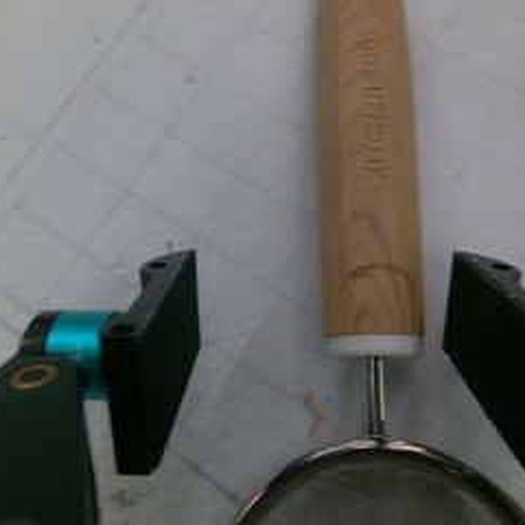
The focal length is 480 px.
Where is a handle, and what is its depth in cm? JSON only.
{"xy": [368, 195], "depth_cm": 10.0}
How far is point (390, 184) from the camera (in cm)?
10.1
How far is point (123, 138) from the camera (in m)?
0.129
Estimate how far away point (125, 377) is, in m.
0.067
